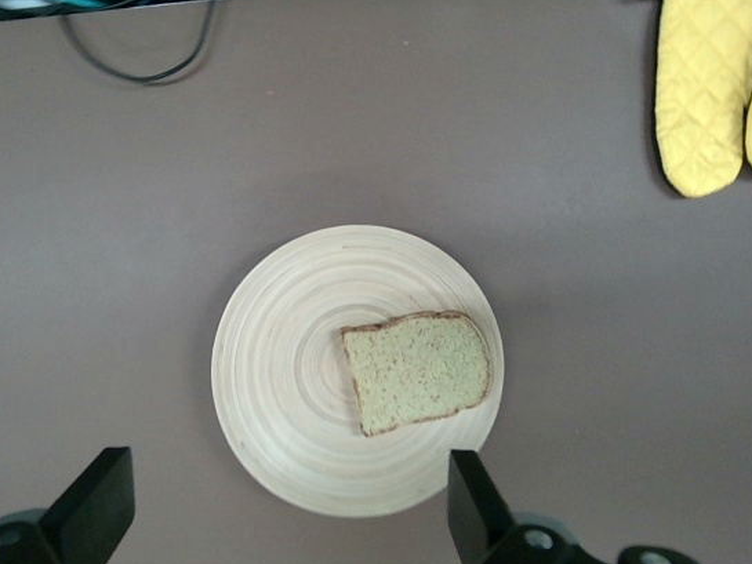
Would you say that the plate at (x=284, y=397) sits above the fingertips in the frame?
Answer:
Yes.
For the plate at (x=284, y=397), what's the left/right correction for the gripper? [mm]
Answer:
32 millimetres left.
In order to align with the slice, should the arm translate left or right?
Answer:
Right.
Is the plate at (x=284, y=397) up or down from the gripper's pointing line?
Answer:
Down.
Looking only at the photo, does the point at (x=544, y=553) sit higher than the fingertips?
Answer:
No.
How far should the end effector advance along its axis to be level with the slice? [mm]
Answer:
385 millimetres.
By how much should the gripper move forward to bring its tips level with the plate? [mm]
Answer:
396 millimetres.
